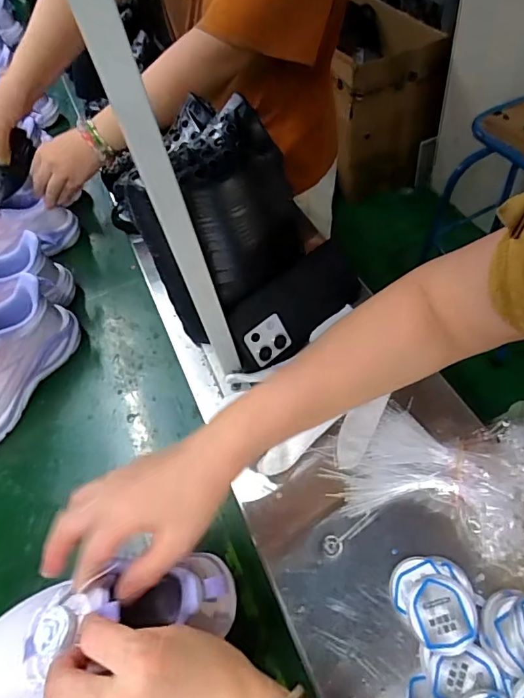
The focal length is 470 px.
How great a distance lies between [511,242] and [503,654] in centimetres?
28.6

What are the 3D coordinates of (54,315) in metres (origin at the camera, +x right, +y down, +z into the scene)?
(-0.243, -0.043, 0.569)

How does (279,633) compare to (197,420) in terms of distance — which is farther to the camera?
(197,420)

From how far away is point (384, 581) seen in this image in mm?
385

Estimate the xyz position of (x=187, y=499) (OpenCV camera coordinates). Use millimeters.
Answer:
(-48, 97, 322)

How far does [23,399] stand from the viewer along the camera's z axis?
561 millimetres

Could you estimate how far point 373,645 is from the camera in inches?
14.46

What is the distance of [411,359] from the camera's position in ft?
1.177

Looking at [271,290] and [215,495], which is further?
[271,290]

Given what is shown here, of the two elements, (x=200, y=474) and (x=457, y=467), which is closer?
(x=200, y=474)

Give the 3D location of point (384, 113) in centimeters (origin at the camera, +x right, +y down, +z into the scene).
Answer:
(40.6, -77.8, 144.7)

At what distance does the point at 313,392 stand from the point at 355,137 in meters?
1.381

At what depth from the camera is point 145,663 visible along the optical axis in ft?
0.899

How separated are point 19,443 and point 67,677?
31.2 cm

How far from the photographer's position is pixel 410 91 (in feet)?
4.608

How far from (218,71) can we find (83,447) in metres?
0.482

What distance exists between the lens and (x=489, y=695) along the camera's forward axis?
32.7 centimetres

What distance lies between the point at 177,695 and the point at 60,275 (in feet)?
1.647

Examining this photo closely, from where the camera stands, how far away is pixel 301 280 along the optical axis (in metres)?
0.519

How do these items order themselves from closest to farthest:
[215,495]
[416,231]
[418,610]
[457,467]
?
1. [215,495]
2. [418,610]
3. [457,467]
4. [416,231]

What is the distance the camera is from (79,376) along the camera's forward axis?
57.9 centimetres

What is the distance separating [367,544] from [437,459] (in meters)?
0.092

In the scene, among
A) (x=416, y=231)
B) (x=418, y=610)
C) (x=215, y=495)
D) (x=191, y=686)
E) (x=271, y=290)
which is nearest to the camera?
(x=191, y=686)
